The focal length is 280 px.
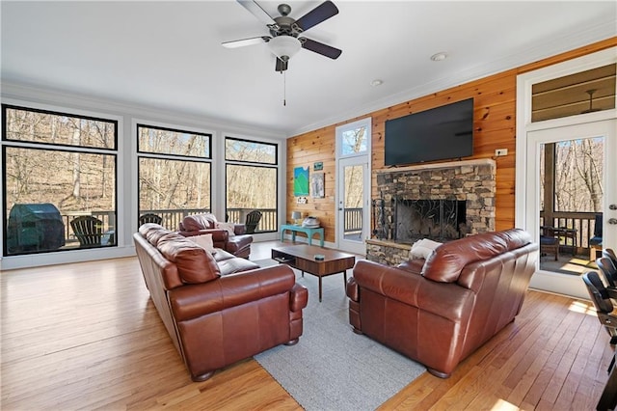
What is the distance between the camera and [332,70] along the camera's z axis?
4043 millimetres

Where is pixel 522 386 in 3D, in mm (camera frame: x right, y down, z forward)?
(1366, 1157, 1770)

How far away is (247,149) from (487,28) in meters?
5.57

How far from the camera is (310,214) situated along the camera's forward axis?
709 centimetres

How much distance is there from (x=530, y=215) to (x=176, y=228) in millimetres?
6478

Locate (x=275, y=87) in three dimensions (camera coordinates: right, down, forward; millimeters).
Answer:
(-556, -1975, 4625)

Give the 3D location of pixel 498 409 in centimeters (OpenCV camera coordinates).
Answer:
(109, 116, 158)

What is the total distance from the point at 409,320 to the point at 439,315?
0.24 metres

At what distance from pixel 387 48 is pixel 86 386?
4269 mm

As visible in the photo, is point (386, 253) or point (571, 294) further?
point (386, 253)

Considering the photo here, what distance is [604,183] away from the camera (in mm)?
3086

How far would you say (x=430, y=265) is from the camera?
6.07 ft

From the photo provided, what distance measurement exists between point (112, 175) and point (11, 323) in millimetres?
3434

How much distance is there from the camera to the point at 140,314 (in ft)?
9.46

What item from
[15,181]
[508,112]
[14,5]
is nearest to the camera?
[14,5]

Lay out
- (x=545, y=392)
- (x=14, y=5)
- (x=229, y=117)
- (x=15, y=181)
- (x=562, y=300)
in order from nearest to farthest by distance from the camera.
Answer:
(x=545, y=392)
(x=14, y=5)
(x=562, y=300)
(x=15, y=181)
(x=229, y=117)

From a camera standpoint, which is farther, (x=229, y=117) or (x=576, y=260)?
(x=229, y=117)

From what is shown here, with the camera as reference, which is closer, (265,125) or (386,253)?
(386,253)

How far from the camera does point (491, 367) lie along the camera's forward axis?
1.97 meters

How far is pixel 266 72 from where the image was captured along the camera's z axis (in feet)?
13.4

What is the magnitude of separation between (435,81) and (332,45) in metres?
1.99

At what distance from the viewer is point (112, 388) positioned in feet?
5.81

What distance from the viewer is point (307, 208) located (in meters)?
7.21
